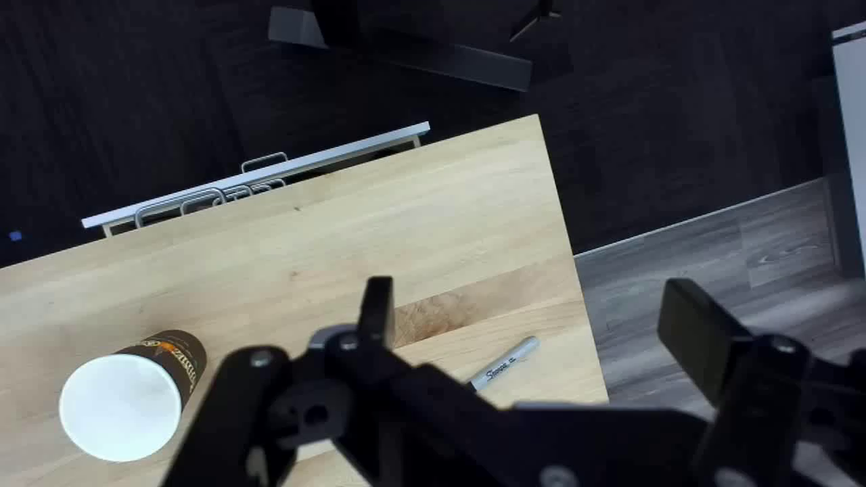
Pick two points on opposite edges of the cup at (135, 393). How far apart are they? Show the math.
Actual size: about 8.9 cm
Edges: (118, 351), (158, 450)
Size in the image = sqrt((158 - 118)^2 + (450 - 351)^2) = 107 px
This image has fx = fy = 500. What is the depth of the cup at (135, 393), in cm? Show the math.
Distance = focal length * actual size / size in the image = 500 * 8.9 / 107 = 41.6 cm
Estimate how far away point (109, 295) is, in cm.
48.4
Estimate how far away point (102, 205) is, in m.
1.32
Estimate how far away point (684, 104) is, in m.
1.49
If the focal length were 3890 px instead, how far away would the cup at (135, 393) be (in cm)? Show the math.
Distance = focal length * actual size / size in the image = 3890 * 8.9 / 107 = 323.6 cm
